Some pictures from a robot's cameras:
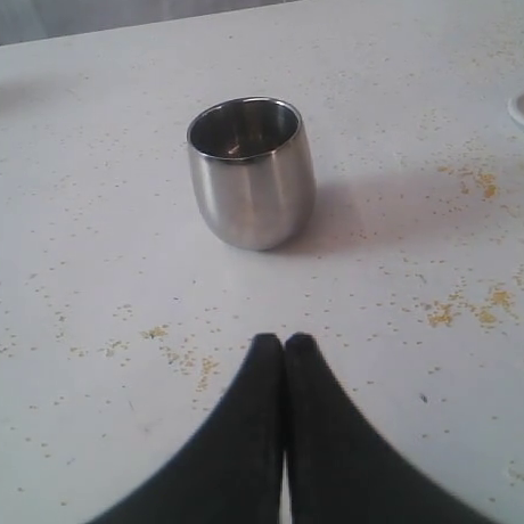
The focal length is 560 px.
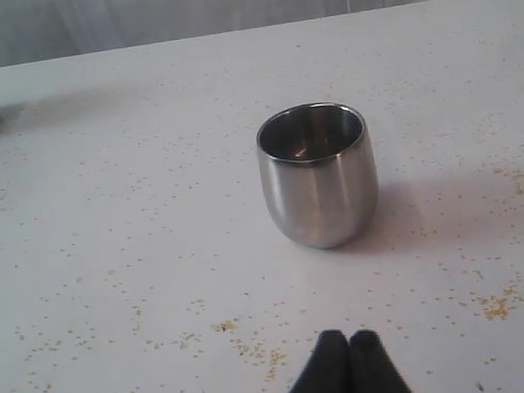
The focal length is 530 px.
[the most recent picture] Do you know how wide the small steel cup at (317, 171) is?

71 millimetres.

